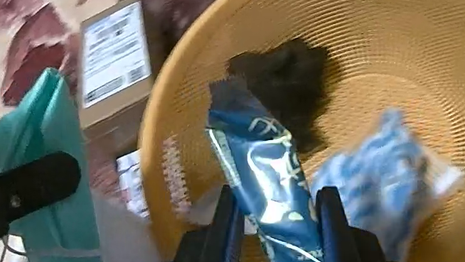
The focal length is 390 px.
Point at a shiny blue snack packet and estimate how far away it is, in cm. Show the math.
Position in the image: (254, 148)
Edges: (245, 214), (308, 187)
Size in pixels = sqrt((308 - 245)^2 + (214 - 187)^2) = 69 px
Physical size ≈ 1.9 cm
Distance = focal length * physical size / size in pixels = 390 * 1.9 / 69 = 10.7 cm
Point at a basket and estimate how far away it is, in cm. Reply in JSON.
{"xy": [425, 29], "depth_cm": 29.0}
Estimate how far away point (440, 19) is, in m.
0.27
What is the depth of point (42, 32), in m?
0.55
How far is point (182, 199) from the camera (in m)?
0.25
